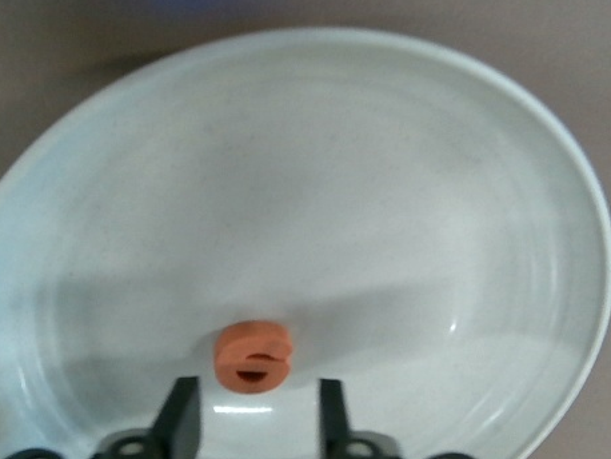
Question: On which side, left or right, of the fingers is the beige plate at (399, 194)?
Answer: right

Question: Let me know the depth of the beige plate at (399, 194). In centimetres, please. A rough figure will do. Just the number.
Answer: 16

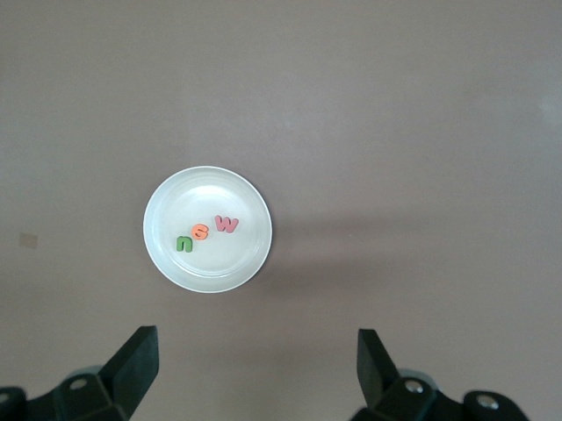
Question: On which side, left or right, of the fingers is the beige plate at (204, 191)?
Answer: left

Question: Let me know the depth of the beige plate at (204, 191). In centimetres, please. A rough figure will do. Just the number.
Answer: 53

